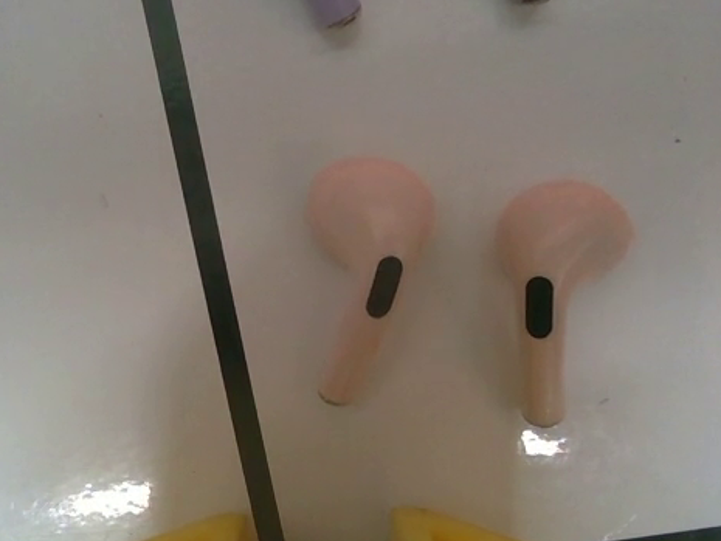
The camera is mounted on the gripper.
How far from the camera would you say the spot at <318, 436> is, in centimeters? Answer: Roughly 8.9 centimeters.
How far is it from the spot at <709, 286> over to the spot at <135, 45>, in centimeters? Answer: That's roughly 8.5 centimeters.
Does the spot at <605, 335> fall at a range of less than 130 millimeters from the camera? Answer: Yes
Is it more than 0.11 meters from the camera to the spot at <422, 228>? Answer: No
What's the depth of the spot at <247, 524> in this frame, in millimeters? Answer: Depth: 86 millimeters.
